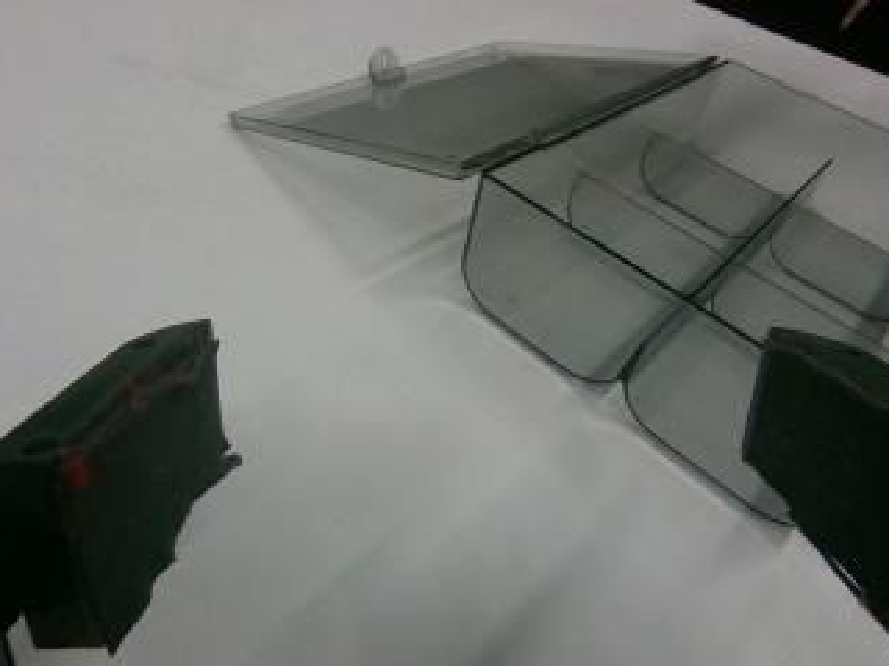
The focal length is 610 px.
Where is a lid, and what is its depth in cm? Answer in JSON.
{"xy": [507, 90], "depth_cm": 31.0}
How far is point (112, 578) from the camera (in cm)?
6.6
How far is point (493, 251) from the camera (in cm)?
17.6
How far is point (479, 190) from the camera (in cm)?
16.9
